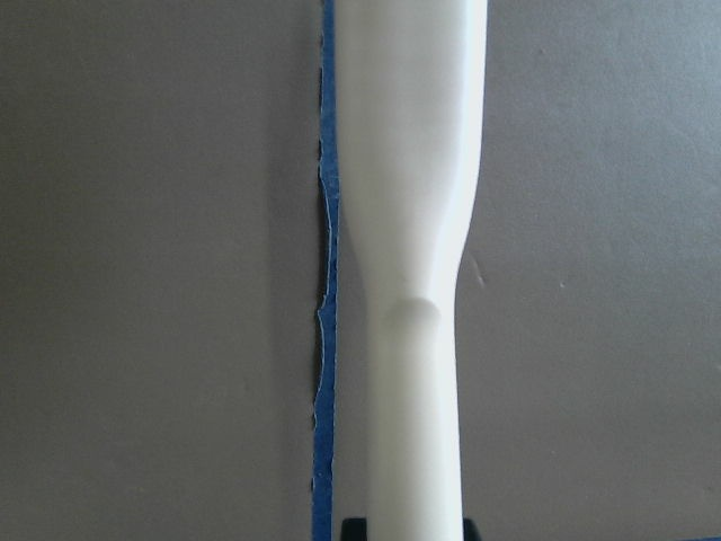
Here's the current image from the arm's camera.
Give the depth of the point at 677,469 relative to the camera. Answer in a sentence.

That's 29.5 centimetres.

Tell me the distance between the camera and the point at 95,294. Answer in a sentence.

That's 23.7 centimetres.

The point at 681,242 is how far from the camera? Tell me briefly.

27.9 centimetres or so.

which is nearer, the point at 592,90 or the point at 363,171
Answer in a sentence.

That's the point at 363,171.

Is the point at 537,37 at less than 34 centimetres from the camera?

yes

